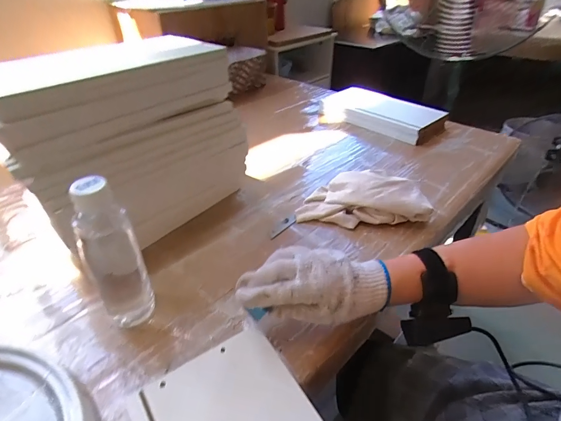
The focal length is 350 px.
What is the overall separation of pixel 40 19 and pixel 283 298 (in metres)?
1.539

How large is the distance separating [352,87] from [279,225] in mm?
665

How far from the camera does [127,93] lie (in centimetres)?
44.4

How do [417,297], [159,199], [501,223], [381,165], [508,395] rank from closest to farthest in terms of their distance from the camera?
[417,297]
[508,395]
[159,199]
[381,165]
[501,223]

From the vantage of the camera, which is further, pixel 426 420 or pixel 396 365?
pixel 396 365

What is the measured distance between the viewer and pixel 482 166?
2.413ft

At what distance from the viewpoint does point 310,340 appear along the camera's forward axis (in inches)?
15.50

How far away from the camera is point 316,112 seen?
103.5cm

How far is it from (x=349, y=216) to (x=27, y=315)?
469 mm

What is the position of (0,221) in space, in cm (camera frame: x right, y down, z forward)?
(-46.5, 1.9, 57.6)

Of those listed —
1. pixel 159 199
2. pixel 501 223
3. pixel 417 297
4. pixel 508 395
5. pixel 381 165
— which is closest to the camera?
pixel 417 297

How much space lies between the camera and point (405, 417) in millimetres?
465

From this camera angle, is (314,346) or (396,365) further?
(396,365)

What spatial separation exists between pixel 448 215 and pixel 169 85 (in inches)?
19.35

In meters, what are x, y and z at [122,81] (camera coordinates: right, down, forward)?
(-0.197, -0.161, 0.432)

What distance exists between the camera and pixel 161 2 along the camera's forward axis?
52.88 inches

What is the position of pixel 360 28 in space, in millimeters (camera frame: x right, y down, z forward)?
(533, -1209, 2303)

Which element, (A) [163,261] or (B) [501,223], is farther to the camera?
(B) [501,223]

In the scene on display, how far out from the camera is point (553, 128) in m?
1.773

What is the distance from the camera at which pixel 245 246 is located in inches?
20.82

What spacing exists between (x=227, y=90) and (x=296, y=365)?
1.308 feet

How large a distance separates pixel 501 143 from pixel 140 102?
793mm

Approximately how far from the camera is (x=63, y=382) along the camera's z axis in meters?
0.329
